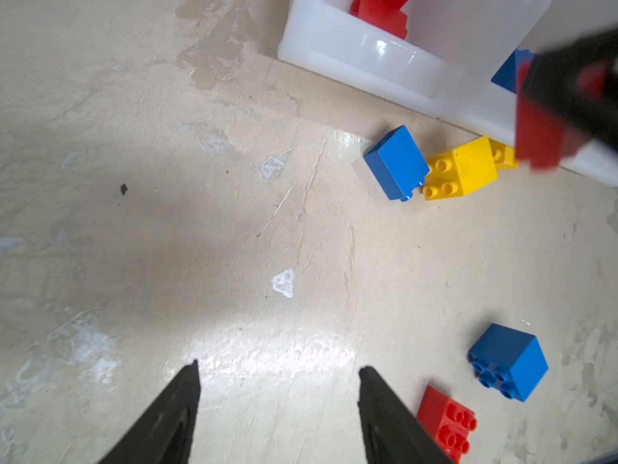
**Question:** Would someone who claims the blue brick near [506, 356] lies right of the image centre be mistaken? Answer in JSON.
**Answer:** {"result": "no"}

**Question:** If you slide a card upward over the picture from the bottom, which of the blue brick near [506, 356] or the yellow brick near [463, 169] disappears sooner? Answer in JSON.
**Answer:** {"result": "the blue brick"}

